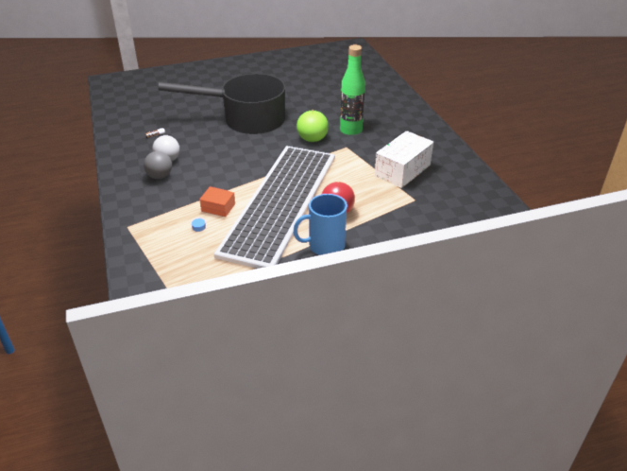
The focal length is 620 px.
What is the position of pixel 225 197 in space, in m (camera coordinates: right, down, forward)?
(-0.197, -0.086, 1.381)

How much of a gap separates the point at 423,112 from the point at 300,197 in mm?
538

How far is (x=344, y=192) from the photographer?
4.415 ft

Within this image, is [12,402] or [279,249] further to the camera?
[12,402]

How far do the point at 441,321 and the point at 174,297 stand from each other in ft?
1.398

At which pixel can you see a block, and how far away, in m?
(217, 201), 1.368 m

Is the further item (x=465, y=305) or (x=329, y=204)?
(x=329, y=204)

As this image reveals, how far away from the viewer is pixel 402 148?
1.477 metres

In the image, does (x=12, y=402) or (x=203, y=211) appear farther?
(x=12, y=402)

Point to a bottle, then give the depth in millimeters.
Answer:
(352, 95), 1576 millimeters

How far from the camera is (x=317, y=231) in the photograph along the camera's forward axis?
49.25 inches

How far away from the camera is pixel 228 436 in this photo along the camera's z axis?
0.988 metres

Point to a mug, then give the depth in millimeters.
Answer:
(325, 227), 1237 millimeters

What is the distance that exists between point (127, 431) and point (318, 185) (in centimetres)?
74.3

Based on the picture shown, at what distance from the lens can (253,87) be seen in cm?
174.2

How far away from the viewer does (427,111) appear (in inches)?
68.90

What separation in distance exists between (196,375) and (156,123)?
3.296 feet

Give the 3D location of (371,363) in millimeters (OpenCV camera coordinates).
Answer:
(91, 200, 985)

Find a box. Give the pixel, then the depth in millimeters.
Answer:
(403, 159), 1440 millimeters

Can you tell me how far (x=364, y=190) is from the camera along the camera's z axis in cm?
146.2

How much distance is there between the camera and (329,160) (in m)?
1.533
